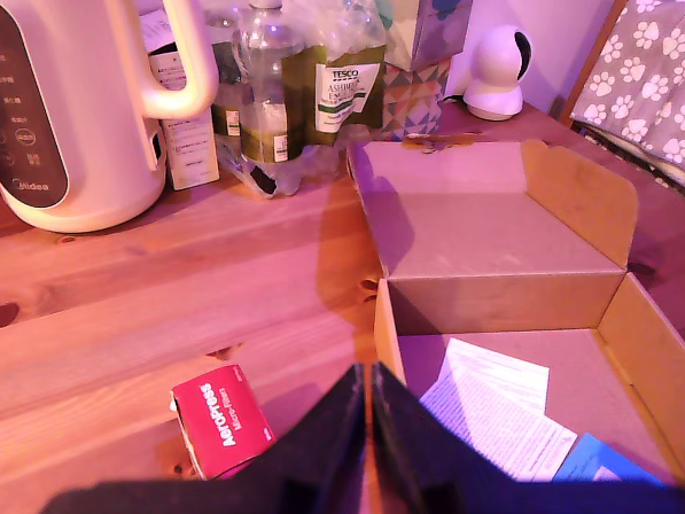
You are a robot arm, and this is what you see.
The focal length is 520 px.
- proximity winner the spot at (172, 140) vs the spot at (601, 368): the spot at (601, 368)
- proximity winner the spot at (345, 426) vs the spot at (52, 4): the spot at (345, 426)
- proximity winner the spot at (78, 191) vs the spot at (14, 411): the spot at (14, 411)
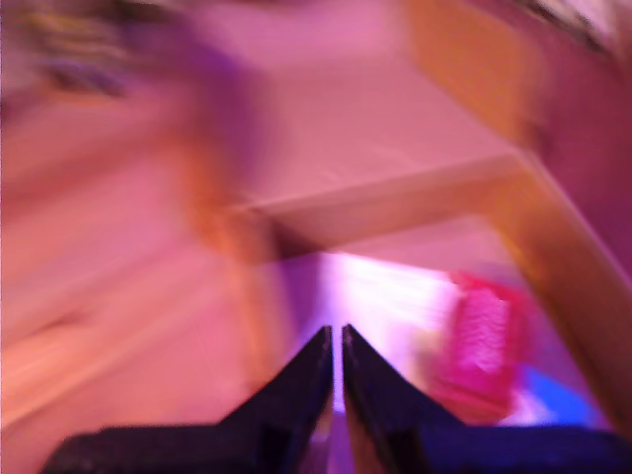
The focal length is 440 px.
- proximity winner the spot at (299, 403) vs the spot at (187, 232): the spot at (299, 403)
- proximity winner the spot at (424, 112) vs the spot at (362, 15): the spot at (424, 112)
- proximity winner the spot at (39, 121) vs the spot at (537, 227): the spot at (537, 227)
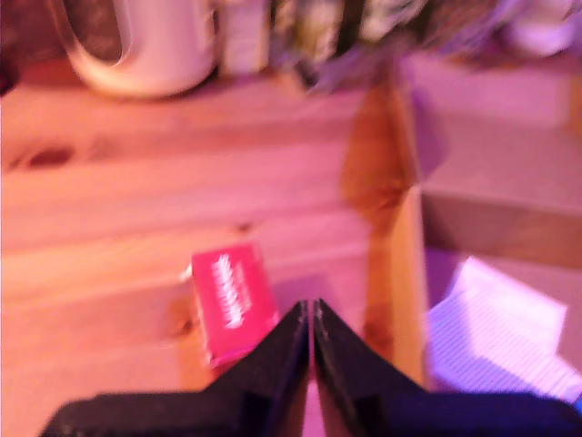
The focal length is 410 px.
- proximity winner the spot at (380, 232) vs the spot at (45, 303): the spot at (45, 303)
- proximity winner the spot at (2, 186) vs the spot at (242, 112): the spot at (2, 186)
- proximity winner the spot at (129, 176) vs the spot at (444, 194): the spot at (444, 194)
